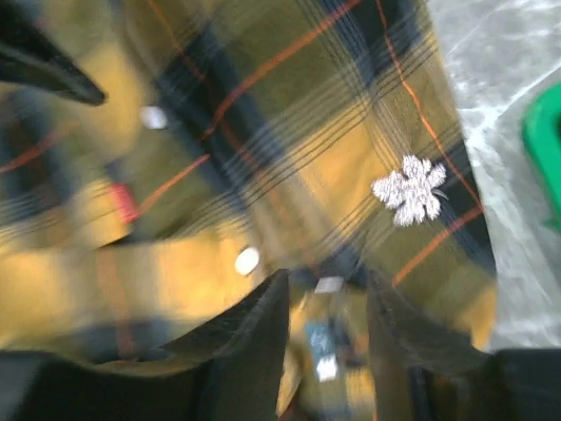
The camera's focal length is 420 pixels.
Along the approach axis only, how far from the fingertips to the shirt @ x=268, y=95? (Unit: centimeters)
Looks like 9.9 cm.
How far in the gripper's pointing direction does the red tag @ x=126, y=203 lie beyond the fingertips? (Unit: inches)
Roughly 3.4 in.
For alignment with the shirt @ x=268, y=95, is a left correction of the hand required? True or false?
True.
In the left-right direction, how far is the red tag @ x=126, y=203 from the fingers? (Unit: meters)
0.124 m to the left, more or less.
